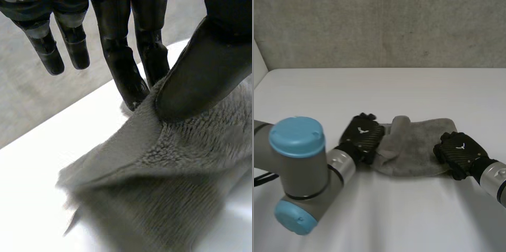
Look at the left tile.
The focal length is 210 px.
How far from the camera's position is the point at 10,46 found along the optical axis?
23.06 inches

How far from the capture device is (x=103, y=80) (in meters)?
0.751

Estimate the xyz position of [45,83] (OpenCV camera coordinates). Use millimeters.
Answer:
(-243, -130, 645)

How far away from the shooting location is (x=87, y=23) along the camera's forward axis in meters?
0.698

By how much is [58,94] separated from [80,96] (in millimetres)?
70

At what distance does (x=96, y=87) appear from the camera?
2.428 ft

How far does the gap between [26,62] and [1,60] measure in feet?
0.193

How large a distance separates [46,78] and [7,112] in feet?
0.480

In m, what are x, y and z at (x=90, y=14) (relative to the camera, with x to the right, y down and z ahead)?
(-0.119, -0.372, 0.699)

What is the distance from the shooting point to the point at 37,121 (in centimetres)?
64.4

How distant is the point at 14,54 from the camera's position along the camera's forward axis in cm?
59.4

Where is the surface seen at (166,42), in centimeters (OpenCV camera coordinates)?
(18.1, -37.2, 90.4)

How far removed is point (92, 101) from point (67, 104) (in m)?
0.123

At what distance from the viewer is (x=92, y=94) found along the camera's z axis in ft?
2.247

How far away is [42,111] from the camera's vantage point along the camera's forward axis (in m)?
0.648

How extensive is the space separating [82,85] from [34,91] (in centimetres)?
15.1

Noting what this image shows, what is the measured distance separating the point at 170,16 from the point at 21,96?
27.39 inches

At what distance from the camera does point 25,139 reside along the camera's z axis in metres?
0.555
